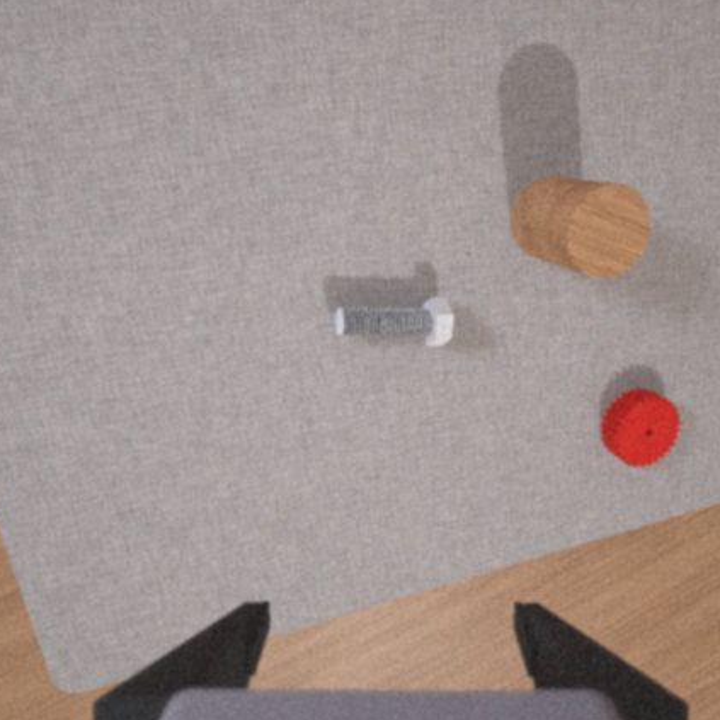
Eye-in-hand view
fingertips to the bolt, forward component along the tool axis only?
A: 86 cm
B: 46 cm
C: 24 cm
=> C
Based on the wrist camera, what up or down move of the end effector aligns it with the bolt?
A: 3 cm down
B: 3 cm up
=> B
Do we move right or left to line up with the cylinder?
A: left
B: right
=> B
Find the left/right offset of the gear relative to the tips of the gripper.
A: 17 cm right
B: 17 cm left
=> A
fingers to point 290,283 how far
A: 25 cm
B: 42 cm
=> A
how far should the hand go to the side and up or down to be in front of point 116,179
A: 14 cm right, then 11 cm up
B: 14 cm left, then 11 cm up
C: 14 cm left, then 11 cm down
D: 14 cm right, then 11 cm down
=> B
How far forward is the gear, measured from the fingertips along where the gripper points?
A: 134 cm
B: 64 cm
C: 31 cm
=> C
